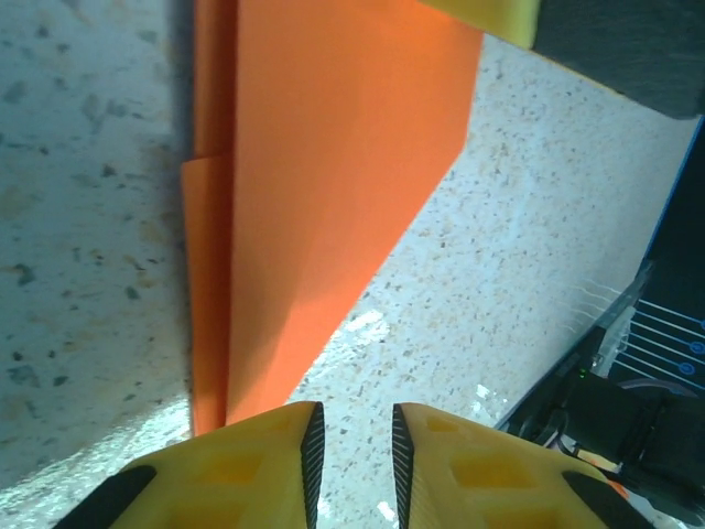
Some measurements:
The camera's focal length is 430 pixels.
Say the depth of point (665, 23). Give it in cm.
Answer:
I'd say 6.8 centimetres.
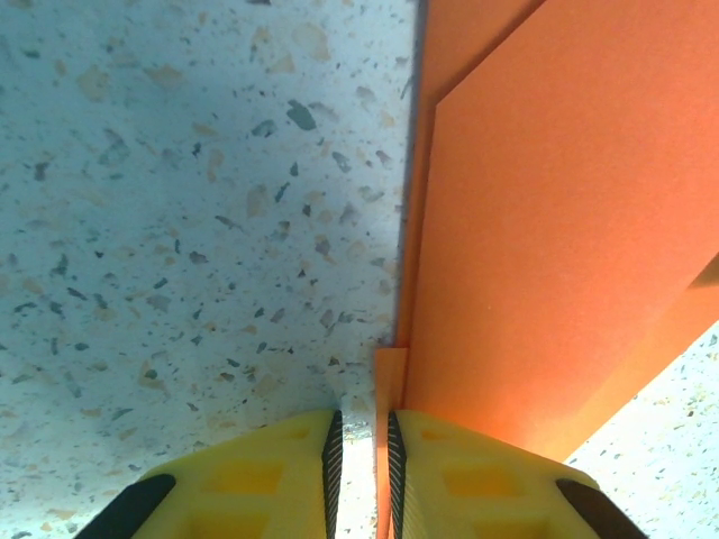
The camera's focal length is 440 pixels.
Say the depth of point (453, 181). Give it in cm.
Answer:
I'd say 7.7 centimetres.
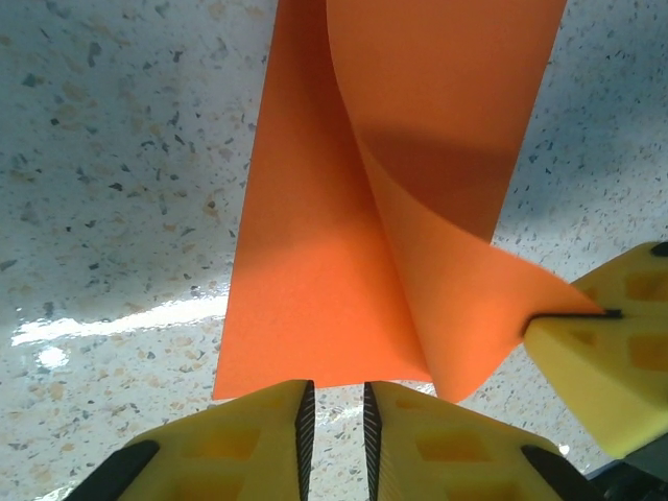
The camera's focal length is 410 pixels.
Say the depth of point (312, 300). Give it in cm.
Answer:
I'd say 13.6 centimetres.
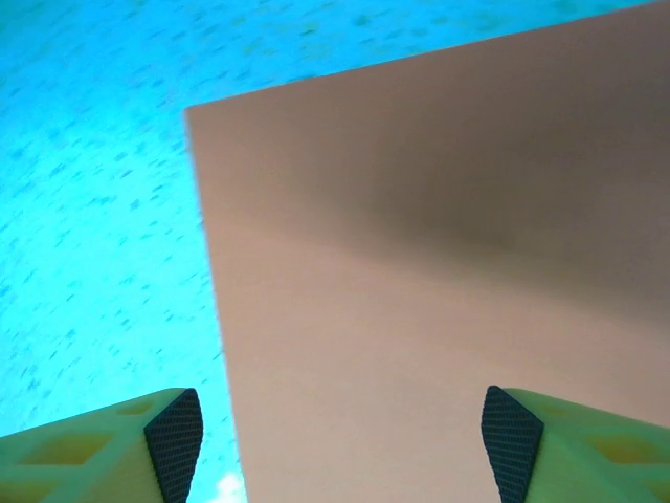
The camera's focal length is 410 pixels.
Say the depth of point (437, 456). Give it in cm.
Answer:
I'd say 16.1 centimetres.
